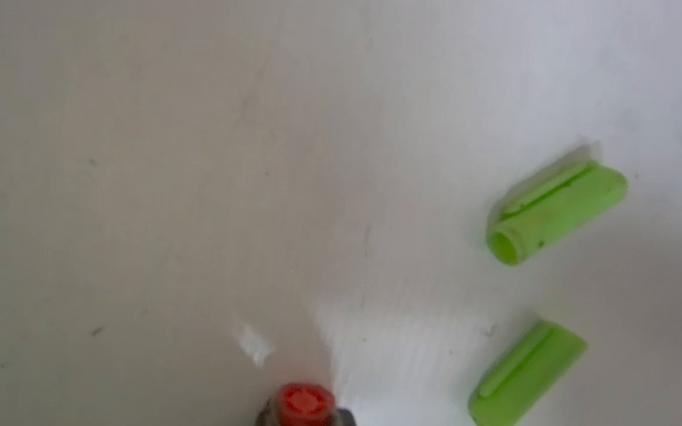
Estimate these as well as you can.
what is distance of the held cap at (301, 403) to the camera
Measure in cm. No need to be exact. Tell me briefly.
Depth: 9 cm.
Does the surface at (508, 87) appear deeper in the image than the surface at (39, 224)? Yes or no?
Yes
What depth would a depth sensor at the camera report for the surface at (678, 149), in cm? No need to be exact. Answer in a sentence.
I'd estimate 15 cm.
